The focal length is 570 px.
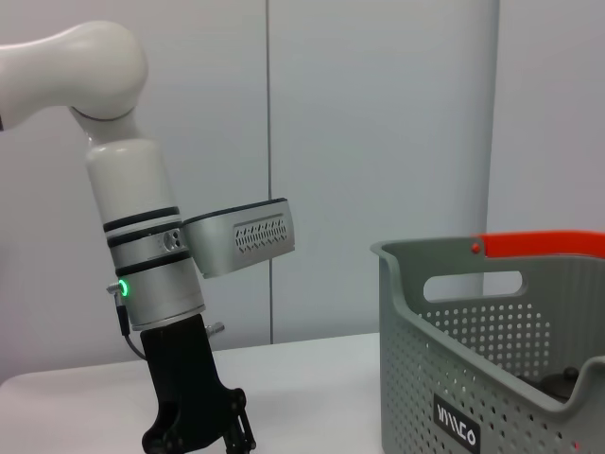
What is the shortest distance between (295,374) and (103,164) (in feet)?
1.247

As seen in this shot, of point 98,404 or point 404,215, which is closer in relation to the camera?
point 98,404

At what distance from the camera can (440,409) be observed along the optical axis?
39.5 centimetres

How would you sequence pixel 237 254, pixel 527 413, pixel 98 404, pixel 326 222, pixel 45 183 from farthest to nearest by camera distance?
pixel 326 222 > pixel 45 183 > pixel 98 404 > pixel 237 254 > pixel 527 413

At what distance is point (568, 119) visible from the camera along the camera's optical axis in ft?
2.317

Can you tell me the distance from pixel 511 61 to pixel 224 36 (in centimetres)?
39.8

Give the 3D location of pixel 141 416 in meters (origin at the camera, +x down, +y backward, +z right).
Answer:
(0.196, -0.607, -0.175)

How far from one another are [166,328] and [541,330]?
0.378 meters

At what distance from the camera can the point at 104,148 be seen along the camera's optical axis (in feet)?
1.432

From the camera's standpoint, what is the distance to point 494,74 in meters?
0.864

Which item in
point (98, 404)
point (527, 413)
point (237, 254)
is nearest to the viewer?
point (527, 413)

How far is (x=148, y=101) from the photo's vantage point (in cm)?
74.5

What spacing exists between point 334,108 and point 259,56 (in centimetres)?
12.6

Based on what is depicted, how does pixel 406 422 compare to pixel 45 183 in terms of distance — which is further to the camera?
pixel 45 183

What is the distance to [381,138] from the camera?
0.845m

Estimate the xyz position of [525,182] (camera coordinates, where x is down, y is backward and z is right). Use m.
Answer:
(-0.066, -0.795, 0.299)

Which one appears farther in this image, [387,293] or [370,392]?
[370,392]

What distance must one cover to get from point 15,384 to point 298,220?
0.414 metres

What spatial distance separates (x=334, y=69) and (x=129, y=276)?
1.593 ft

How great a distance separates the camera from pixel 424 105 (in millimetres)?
852

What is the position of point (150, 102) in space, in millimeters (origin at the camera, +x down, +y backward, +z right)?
(-165, -747, -204)

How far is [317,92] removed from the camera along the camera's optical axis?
805 millimetres

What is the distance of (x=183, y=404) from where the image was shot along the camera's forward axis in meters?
0.427
